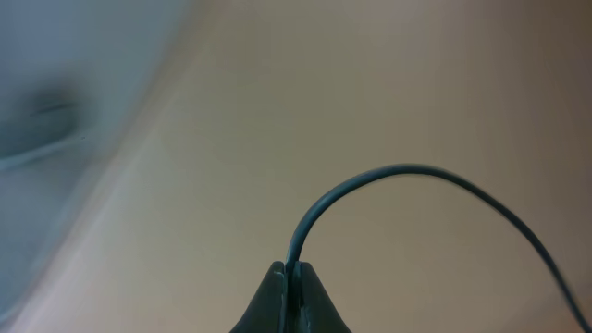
Q1. Looking at this photo, is point (201,203) or point (37,240) farther from where the picture was taken?
A1. point (37,240)

Q2. Looking at this photo, is point (49,225) or point (300,62) farther from where the picture was taken?
A2. point (49,225)

Q3. Looking at this photo, is point (269,113) or point (103,302) farther from where the picture was taken?
A3. point (103,302)

Q4. Please tell me the depth of point (372,94) as seen from the camera.
A4. 429 mm

